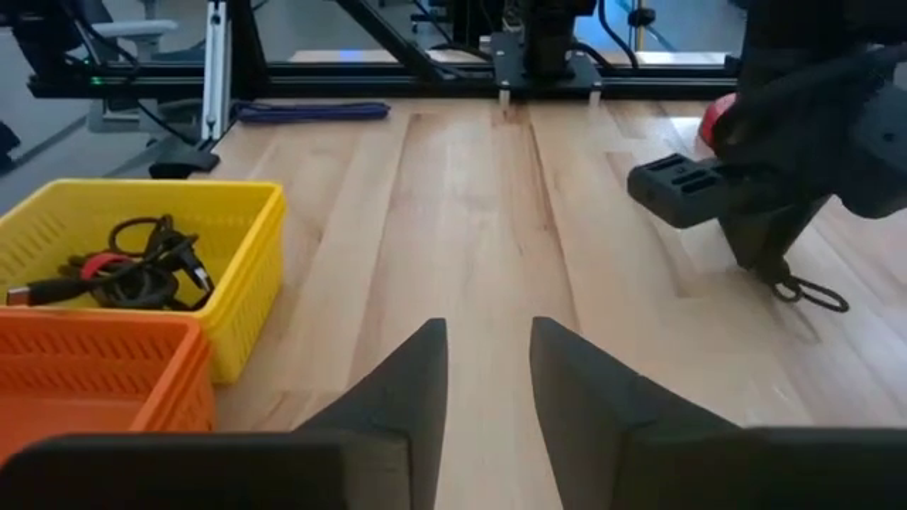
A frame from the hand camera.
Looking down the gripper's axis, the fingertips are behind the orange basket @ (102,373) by 3.4 inches.
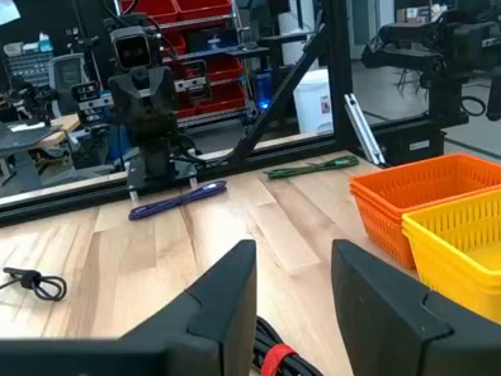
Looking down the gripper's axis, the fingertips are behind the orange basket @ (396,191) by 14.7 inches.
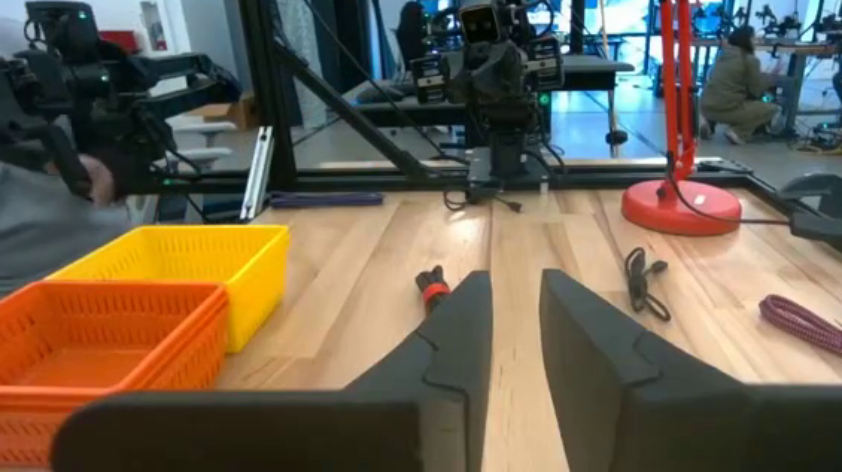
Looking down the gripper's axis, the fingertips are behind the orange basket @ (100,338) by 8.5 inches.
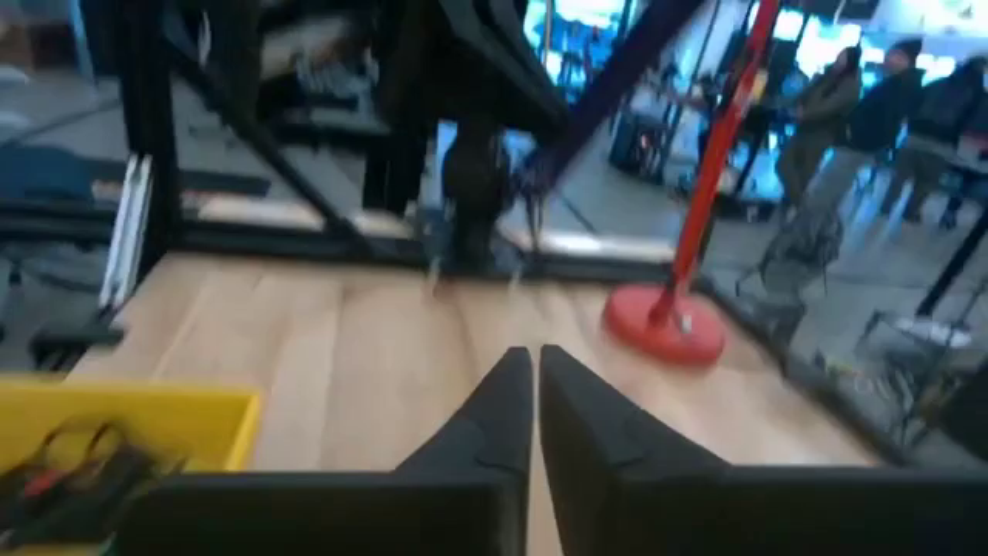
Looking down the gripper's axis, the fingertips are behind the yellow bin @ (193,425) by 6.3 inches.
